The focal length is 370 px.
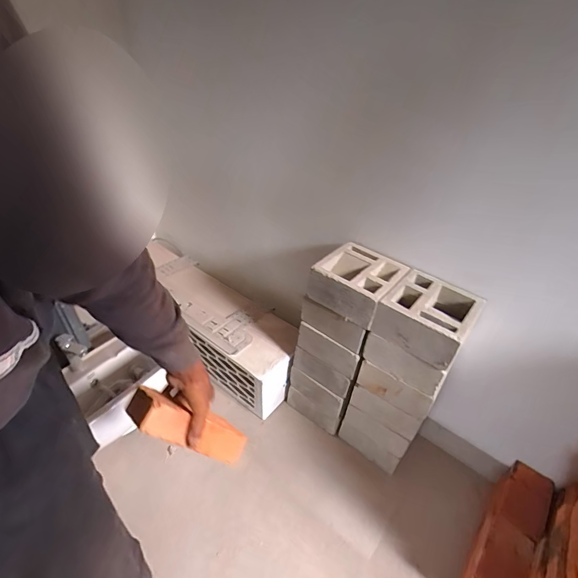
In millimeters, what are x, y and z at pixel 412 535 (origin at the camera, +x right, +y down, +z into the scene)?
(332, 664, 988)

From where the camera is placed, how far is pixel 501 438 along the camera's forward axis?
3.500 feet

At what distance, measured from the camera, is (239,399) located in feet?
4.047

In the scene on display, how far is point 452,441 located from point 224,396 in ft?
2.442

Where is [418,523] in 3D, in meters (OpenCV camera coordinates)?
(0.357, 0.646, 1.009)

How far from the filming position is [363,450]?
113.1 cm

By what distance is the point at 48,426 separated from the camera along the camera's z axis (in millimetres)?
381

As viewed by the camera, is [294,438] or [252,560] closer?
[252,560]

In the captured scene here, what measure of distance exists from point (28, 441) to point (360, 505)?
0.939 metres

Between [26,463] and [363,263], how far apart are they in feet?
2.637

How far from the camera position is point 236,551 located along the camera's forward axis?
3.078 ft

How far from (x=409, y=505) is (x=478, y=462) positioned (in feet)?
0.827

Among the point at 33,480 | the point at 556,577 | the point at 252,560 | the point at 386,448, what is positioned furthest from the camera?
the point at 386,448

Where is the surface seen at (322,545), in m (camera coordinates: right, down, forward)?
(0.089, 0.672, 0.960)

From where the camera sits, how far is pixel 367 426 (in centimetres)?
107.1

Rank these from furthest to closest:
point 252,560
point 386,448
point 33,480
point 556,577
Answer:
point 386,448 > point 252,560 > point 556,577 > point 33,480

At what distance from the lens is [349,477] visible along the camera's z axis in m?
1.095

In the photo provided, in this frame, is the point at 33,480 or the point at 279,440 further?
the point at 279,440

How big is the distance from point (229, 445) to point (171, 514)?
1.872 feet

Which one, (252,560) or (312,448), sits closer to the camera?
(252,560)

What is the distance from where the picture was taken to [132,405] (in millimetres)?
573

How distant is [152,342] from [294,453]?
804mm

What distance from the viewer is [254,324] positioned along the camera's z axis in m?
1.261
